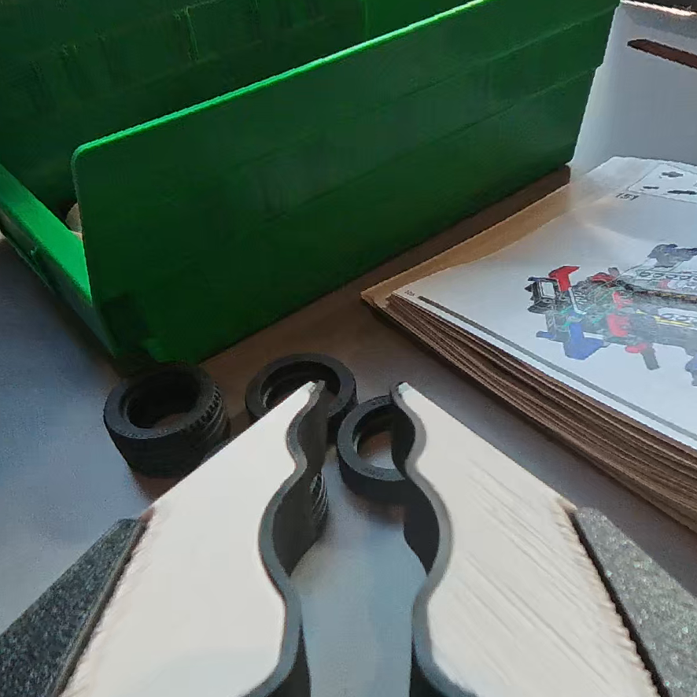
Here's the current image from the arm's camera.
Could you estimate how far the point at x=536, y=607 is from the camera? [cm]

about 7 cm

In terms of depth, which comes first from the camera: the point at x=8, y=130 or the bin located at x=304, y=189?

the bin located at x=304, y=189

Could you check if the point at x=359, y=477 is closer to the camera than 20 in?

yes

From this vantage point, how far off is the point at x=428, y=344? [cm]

about 27 cm

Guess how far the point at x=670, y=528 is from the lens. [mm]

about 196 mm

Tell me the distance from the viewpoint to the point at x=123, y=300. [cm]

about 24 cm

